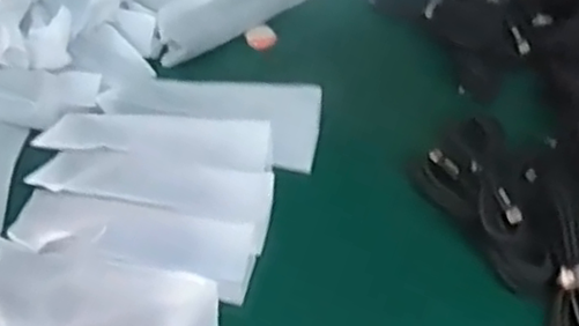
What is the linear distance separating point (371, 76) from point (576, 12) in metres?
0.162

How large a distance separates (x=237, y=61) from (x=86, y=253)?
0.209 m

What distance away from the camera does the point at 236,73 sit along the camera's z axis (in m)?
0.606

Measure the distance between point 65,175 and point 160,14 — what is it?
14.8 cm

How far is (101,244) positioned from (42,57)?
159mm

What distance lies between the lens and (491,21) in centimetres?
60.3

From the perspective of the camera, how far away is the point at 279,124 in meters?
0.535

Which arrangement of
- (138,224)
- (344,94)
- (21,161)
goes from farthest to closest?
1. (344,94)
2. (21,161)
3. (138,224)

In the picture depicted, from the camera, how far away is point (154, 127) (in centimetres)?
52.2

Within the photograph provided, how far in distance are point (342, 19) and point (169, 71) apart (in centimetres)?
14.7

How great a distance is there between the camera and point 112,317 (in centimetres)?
45.8

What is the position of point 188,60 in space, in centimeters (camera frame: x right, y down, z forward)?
(-7.9, -8.0, 60.0)

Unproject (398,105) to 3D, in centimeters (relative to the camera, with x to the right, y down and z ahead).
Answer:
(8.2, -4.3, 58.0)

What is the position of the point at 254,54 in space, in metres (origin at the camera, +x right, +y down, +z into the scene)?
(-0.028, -0.087, 0.613)

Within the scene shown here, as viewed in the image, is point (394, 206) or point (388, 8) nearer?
point (394, 206)

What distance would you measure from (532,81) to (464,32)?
68mm

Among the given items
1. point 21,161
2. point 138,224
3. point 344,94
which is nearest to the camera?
point 138,224

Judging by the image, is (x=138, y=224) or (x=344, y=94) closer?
(x=138, y=224)

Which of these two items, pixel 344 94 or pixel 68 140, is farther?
pixel 344 94

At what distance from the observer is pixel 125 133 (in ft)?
1.725

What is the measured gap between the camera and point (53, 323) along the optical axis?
0.460m

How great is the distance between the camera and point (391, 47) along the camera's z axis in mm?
605

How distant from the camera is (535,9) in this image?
0.596 m
